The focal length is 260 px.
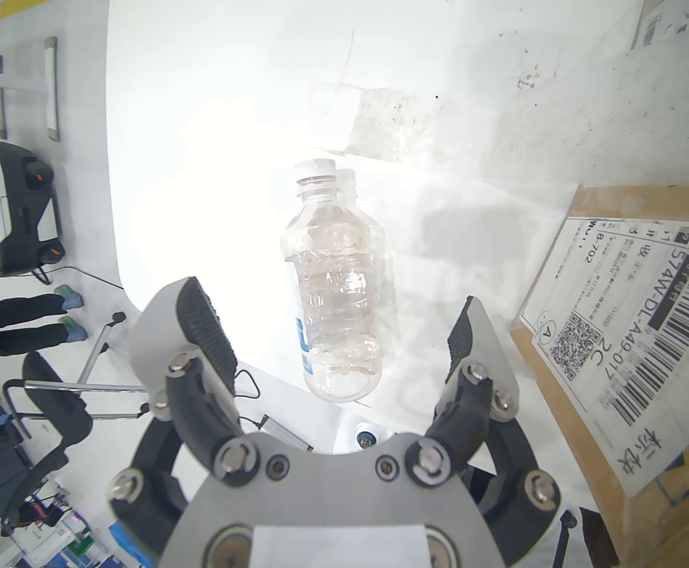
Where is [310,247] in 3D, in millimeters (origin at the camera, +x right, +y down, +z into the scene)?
(-16, -25, 169)

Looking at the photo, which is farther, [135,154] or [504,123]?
[135,154]

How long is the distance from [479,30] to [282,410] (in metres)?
1.339

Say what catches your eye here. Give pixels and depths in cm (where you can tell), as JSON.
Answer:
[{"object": "shipping label", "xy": [619, 333]}, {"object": "clear plastic bottle", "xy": [334, 291]}, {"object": "white table", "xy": [243, 106], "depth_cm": 21.6}]

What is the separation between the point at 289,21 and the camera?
183mm

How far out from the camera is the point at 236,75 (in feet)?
0.686

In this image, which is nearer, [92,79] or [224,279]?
[224,279]

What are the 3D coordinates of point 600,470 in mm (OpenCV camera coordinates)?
(94, 66, 80)

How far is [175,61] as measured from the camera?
22.3 centimetres

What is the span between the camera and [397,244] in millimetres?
209

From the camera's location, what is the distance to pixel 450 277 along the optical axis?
20.4cm

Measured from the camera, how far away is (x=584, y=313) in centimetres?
11.8

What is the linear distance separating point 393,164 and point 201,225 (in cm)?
20.5

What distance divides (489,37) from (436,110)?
5.1cm

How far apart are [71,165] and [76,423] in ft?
4.042

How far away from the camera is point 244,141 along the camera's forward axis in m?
0.226

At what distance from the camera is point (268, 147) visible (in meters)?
0.220

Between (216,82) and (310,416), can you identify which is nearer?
(216,82)
